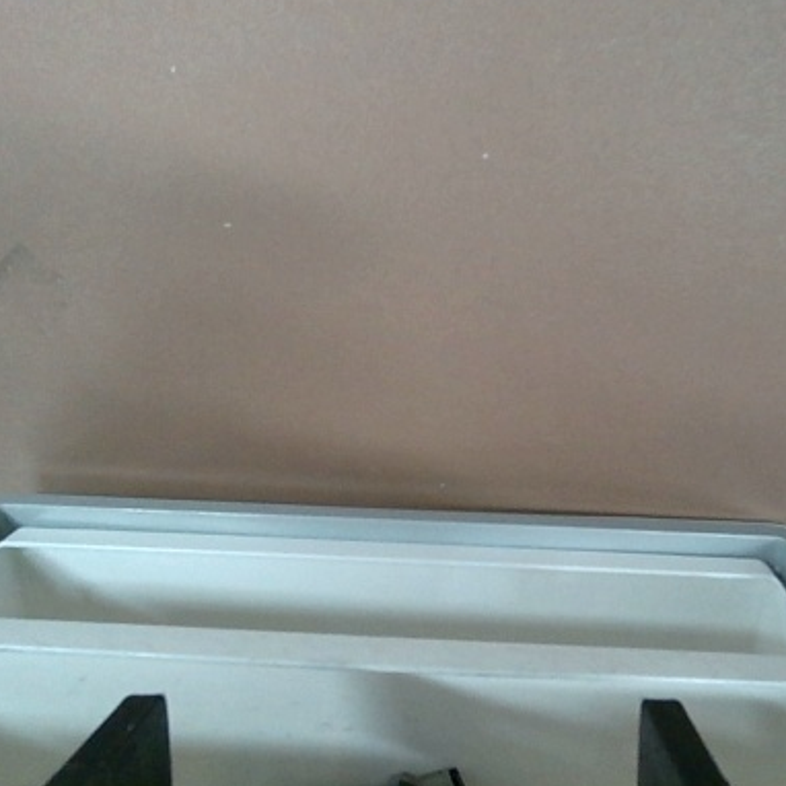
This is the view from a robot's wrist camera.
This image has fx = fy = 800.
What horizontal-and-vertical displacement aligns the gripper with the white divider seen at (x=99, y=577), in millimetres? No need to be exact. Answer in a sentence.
Correction is 105 mm left and 10 mm up.
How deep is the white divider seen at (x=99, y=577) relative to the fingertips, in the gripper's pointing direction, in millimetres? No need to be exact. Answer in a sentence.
I'd say 94 mm.
